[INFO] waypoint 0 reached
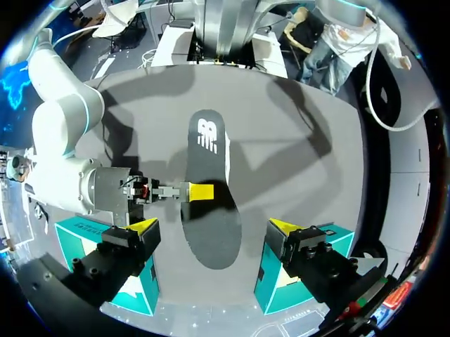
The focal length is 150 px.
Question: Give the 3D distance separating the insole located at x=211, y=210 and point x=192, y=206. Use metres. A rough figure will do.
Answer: 0.03 m

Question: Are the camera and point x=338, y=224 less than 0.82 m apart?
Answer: yes

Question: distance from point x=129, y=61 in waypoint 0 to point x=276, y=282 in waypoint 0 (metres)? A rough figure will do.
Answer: 2.13 m

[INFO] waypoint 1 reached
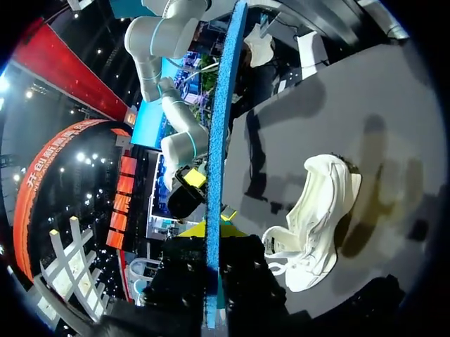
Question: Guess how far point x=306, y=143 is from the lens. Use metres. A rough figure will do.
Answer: 0.36 m

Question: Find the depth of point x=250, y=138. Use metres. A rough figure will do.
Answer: 0.72 m

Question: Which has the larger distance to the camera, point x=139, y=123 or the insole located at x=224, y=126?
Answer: point x=139, y=123

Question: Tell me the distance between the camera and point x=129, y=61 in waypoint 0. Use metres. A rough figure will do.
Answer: 1.13 m

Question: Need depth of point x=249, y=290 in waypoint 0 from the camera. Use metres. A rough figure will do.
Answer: 0.45 m

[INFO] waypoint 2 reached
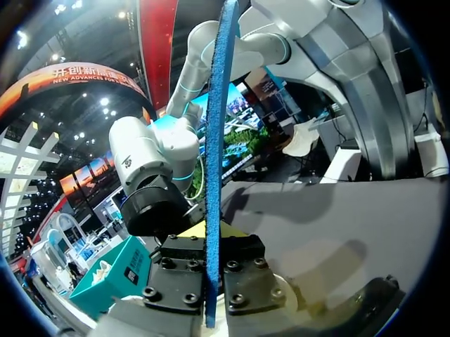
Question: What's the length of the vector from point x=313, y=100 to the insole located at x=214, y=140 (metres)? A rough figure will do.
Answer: 1.34 m

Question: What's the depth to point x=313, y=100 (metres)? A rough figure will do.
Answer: 0.98 m

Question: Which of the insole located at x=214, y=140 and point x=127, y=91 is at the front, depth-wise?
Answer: the insole located at x=214, y=140

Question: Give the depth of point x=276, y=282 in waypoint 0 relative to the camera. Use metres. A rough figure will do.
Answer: 0.32 m

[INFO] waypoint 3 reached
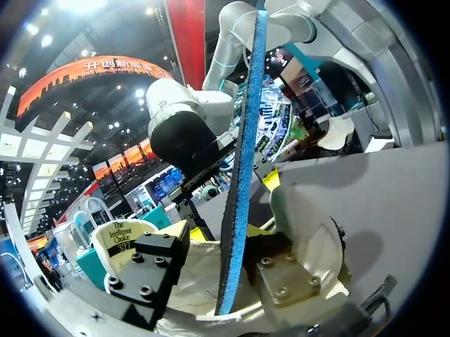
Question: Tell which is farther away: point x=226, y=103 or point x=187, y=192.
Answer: point x=226, y=103

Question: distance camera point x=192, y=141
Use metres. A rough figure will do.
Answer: 0.17 m

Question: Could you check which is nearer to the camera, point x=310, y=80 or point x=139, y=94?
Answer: point x=310, y=80

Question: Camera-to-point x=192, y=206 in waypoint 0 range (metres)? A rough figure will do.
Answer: 0.21 m

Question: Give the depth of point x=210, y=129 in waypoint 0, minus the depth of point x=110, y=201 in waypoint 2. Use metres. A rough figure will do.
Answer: -4.71 m

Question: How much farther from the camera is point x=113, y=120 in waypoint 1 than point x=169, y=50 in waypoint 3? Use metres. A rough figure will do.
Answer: 0.97 m

